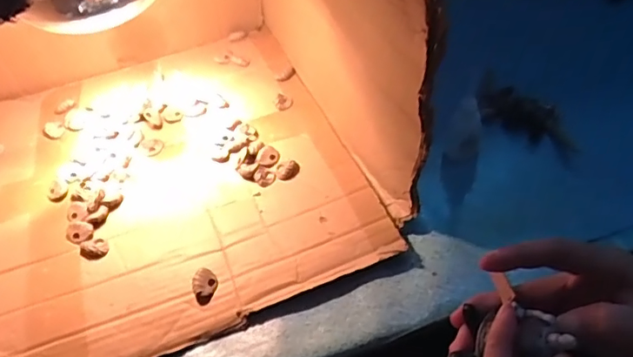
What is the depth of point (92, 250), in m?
0.45
